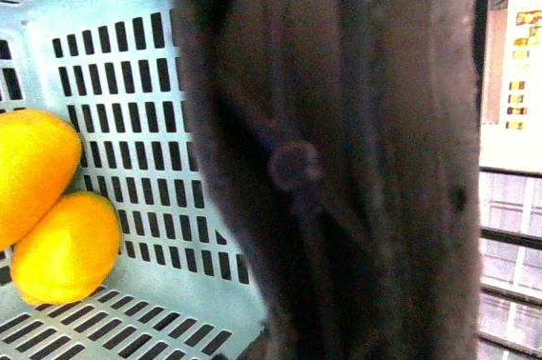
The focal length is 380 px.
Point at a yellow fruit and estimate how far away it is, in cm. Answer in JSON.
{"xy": [61, 261], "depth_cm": 25.3}
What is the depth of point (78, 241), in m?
0.261
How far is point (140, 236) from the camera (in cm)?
27.4
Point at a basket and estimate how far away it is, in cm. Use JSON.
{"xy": [82, 50], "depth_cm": 24.8}
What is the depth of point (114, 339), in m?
0.254
